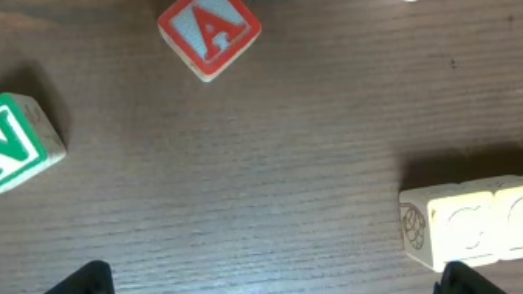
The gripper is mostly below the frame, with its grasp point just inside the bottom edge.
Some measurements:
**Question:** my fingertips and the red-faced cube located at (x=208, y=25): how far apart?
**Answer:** approximately 12.0 cm

